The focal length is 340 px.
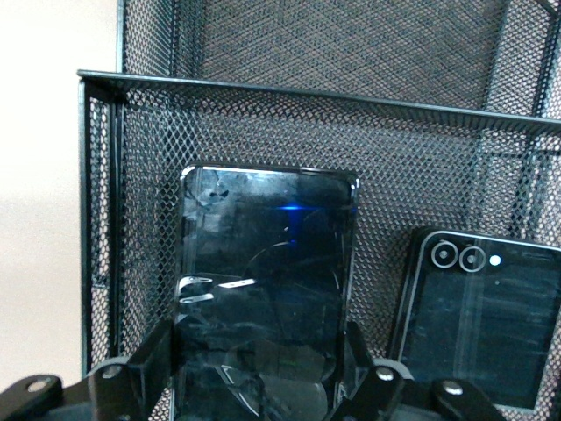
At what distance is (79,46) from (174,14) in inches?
4.25

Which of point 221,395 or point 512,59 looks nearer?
point 221,395

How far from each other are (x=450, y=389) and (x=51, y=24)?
34.5 cm

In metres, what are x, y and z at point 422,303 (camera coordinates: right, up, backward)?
(0.064, -0.041, -0.153)

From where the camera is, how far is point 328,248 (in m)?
0.13

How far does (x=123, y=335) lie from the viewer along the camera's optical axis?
0.553ft

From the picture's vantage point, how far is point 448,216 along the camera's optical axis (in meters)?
0.27

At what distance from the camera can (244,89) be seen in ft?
0.42

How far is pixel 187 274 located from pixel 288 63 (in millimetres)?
204

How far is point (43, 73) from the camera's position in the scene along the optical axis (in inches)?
10.53

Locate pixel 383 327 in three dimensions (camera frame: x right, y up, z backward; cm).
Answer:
(7.1, -8.1, -23.7)

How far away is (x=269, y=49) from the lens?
269 mm

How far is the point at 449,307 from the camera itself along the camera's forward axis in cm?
15.4

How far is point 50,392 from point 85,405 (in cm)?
1.3

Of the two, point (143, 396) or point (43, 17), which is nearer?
point (143, 396)

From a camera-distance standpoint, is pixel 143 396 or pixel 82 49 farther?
pixel 82 49

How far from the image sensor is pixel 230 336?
0.13 m

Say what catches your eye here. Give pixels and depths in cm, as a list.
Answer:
- black phone (264,299): 13.3 cm
